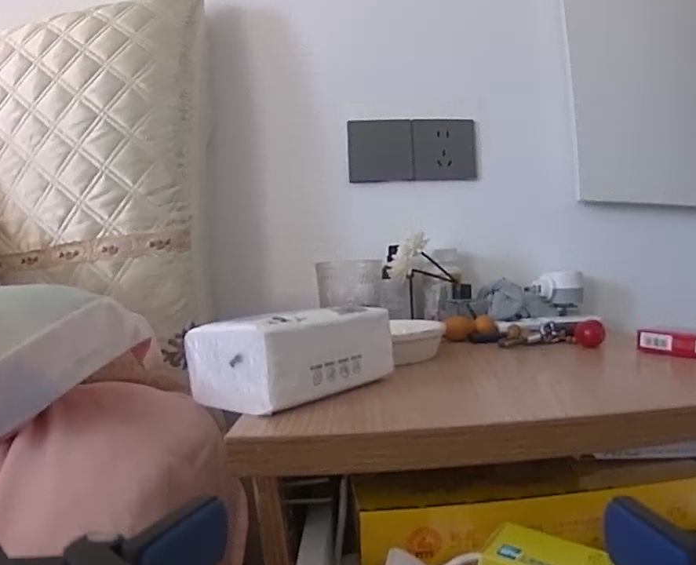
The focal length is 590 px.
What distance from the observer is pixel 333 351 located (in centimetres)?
40.5

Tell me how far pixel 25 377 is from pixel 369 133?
543 millimetres

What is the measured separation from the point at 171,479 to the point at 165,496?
0.023m

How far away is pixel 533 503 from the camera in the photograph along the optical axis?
0.338m

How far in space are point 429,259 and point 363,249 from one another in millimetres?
106

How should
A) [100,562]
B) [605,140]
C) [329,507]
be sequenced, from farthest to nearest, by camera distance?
[605,140], [329,507], [100,562]

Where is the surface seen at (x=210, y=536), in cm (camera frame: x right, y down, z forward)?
(-3.3, 5.6, 12.1)

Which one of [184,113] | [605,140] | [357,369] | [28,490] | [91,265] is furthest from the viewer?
[605,140]

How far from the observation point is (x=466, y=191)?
772mm

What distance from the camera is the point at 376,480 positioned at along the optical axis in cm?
37.9

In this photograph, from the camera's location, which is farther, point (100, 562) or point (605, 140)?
point (605, 140)

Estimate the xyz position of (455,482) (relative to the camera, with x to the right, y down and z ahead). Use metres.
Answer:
(0.071, 0.134, 0.370)

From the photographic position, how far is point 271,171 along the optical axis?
0.770 meters

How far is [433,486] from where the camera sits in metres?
0.368

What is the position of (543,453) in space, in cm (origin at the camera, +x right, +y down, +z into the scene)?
(11.4, 10.0, 31.6)

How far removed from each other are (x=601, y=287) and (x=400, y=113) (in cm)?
37.4

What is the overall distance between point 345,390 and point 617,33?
678 mm

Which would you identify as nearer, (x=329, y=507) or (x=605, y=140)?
(x=329, y=507)

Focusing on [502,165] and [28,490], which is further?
[502,165]

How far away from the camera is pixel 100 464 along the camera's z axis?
37.3 cm

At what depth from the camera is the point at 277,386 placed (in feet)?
1.187

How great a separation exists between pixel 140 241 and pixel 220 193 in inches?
6.61

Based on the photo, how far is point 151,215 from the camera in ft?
2.091
